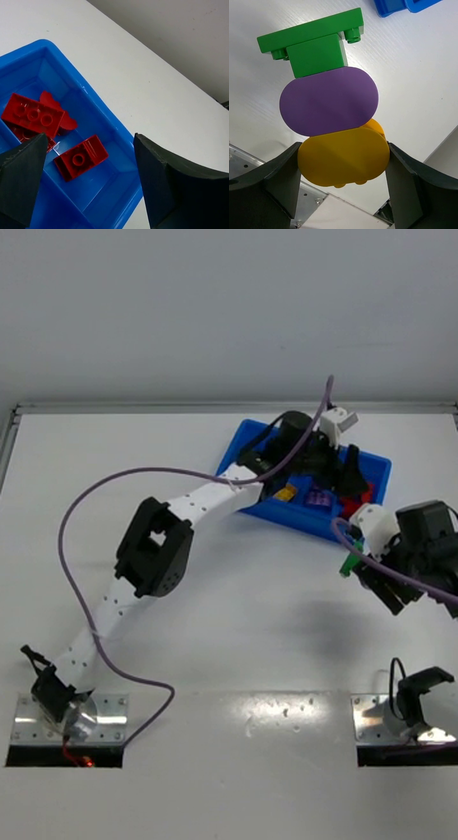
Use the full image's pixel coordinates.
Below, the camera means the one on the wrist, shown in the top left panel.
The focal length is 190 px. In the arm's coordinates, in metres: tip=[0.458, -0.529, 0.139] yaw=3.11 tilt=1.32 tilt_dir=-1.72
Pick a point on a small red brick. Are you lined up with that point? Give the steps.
Small red brick: pixel (82, 157)
Spot straight below the gripper: (64, 157)
Error right in the picture ≈ 0.019 m
Error up in the picture ≈ 0.000 m
Picture right, in the arm's axes = (cos(yaw), sin(yaw)) = (cos(3.11), sin(3.11)) = (-1.000, 0.032)
Picture up, in the arm's axes = (-sin(yaw), cos(yaw)) = (-0.032, -1.000)
Move = error right × picture right + error up × picture up = 0.019 × (-1.000, 0.032) + 0.000 × (-0.032, -1.000) = (-0.019, 0.001) m
Target = tip + move = (0.458, -0.529) + (-0.019, 0.001) = (0.439, -0.528) m
Distance to move = √((-0.019)² + 0.001²) = 0.019 m
Lined up (within 0.02 m)? 0.019 < 0.02, so yes
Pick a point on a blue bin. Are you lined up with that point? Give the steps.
Blue bin: pixel (108, 117)
Spot straight below the gripper: (64, 157)
Error right in the picture ≈ 0.036 m
Error up in the picture ≈ 0.039 m
Picture right, in the arm's axes = (cos(yaw), sin(yaw)) = (cos(3.11), sin(3.11)) = (-1.000, 0.032)
Picture up, in the arm's axes = (-sin(yaw), cos(yaw)) = (-0.032, -1.000)
Move = error right × picture right + error up × picture up = 0.036 × (-1.000, 0.032) + 0.039 × (-0.032, -1.000) = (-0.037, -0.038) m
Target = tip + move = (0.458, -0.529) + (-0.037, -0.038) = (0.421, -0.567) m
Distance to move = √((-0.037)² + (-0.038)²) = 0.053 m
Lined up (within 0.02 m)? 0.053 ≥ 0.02, so no
